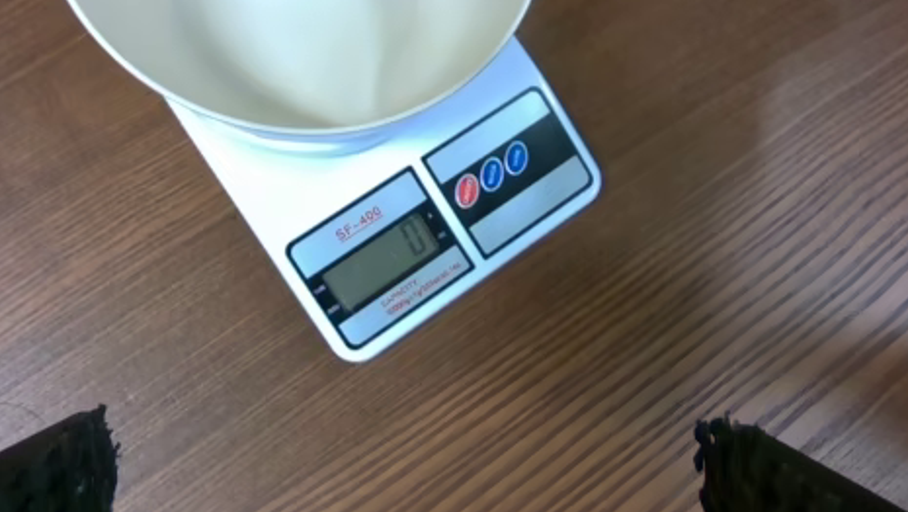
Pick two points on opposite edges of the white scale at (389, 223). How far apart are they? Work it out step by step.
Real size ≈ 14.9 cm
Edge pixels: (261, 240), (531, 60)
Size in pixels = √((531 − 261)² + (240 − 60)²) = 324 px
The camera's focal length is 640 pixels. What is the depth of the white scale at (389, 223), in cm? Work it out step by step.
Depth = focal length × real size / size in pixels = 640 × 14.9 / 324 = 29.4 cm
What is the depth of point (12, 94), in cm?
28.4
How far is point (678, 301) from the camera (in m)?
0.321
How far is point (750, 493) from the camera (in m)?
0.087
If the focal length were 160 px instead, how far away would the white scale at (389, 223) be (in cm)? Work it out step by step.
Depth = focal length × real size / size in pixels = 160 × 14.9 / 324 = 7.4 cm
